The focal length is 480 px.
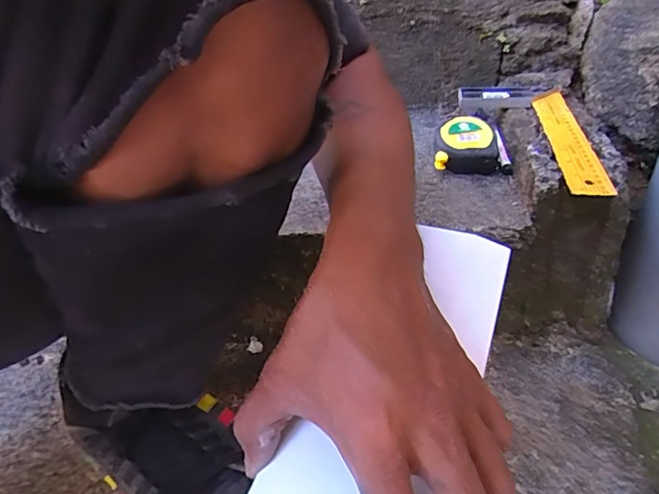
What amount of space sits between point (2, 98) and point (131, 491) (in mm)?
341

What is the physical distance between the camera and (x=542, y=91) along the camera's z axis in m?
0.581

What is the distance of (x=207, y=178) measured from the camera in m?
0.228

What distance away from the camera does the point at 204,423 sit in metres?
0.451

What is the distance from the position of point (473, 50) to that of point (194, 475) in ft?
1.864

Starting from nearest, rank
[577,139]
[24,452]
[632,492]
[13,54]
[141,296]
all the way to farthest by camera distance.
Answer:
[13,54]
[141,296]
[632,492]
[577,139]
[24,452]

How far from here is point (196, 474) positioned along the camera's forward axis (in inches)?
16.71

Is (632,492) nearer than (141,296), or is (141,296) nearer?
(141,296)

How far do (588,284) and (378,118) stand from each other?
1.039ft

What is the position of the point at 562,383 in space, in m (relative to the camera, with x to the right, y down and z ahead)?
(0.242, 0.142, 0.479)

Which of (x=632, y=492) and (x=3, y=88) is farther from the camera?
(x=632, y=492)

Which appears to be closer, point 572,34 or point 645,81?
point 645,81

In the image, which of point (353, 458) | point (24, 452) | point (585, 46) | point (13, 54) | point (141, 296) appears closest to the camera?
point (13, 54)

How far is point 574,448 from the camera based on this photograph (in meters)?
0.429

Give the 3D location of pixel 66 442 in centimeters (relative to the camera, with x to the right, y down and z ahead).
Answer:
(-26.3, 19.9, 52.2)

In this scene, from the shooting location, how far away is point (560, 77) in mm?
592

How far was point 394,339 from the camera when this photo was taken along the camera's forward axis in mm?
211

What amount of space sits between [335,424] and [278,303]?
34.2 centimetres

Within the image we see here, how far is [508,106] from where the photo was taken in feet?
1.945

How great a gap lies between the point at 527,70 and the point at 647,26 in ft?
0.467

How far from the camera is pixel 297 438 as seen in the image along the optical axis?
250 mm

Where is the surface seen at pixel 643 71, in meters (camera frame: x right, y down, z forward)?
(0.345, -0.193, 0.498)

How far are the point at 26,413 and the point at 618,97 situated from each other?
749 mm
